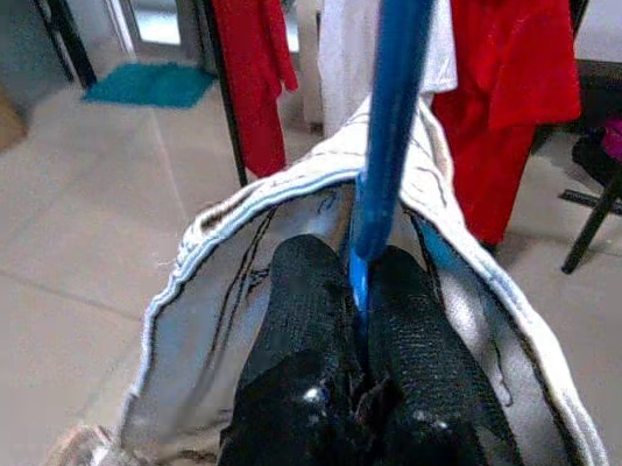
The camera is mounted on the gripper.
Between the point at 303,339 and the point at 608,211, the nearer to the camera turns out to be the point at 303,339.
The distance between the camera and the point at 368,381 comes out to 6.9cm.
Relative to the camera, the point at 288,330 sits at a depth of 6.6cm.
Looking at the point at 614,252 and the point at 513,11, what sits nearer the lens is the point at 513,11.
